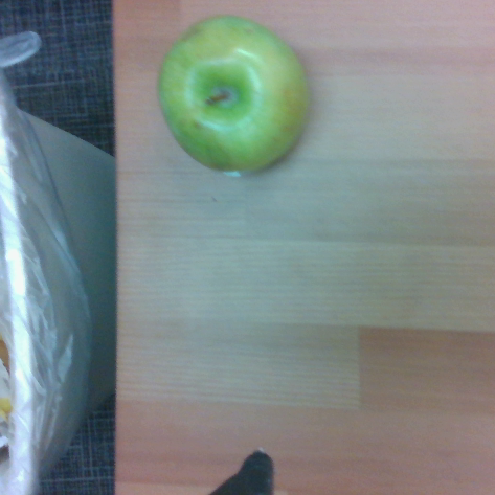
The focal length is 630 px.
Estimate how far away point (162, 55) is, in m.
0.352
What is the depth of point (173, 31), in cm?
35.2
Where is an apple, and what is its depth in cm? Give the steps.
Position in the image: (232, 92)
Endpoints: (175, 44), (291, 146)
Apparent size = sqrt((291 - 175)^2 + (146 - 44)^2) = 154 px
True size: about 7.4 cm
Distance = focal length * true size / apparent size = 630 * 7.4 / 154 = 30.3 cm
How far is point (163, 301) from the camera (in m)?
0.349
